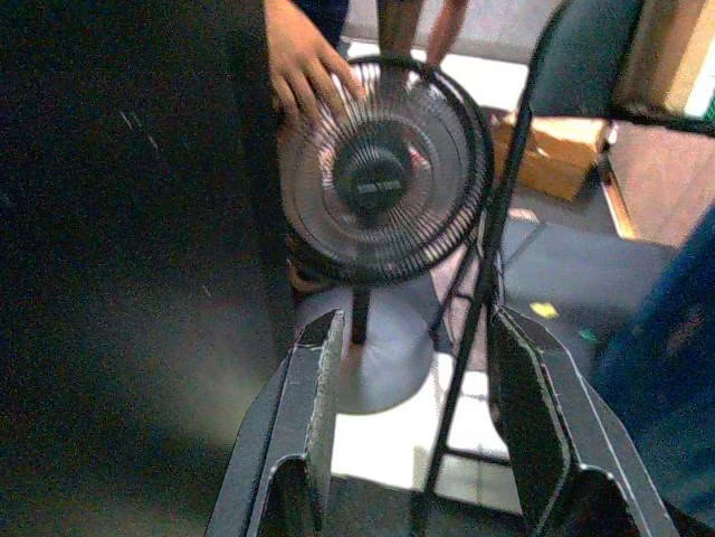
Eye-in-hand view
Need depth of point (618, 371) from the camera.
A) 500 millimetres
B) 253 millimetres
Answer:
A
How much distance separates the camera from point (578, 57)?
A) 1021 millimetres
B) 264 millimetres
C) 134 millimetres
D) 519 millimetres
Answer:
D
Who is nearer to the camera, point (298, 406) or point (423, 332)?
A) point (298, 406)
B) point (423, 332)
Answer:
A
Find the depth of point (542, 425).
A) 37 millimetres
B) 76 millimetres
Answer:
B
